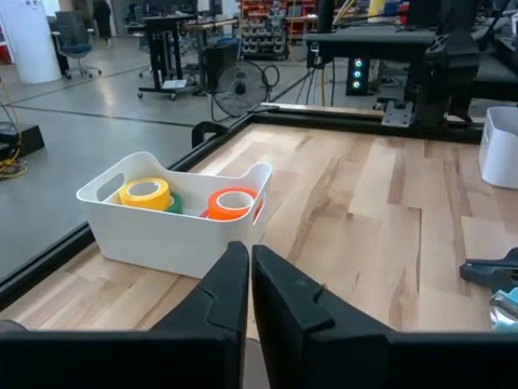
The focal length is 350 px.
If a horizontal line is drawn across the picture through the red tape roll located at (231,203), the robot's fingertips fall below it.
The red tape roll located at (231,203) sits 297 mm from the gripper's fingertips.
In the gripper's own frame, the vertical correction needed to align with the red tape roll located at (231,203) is 90 mm down.
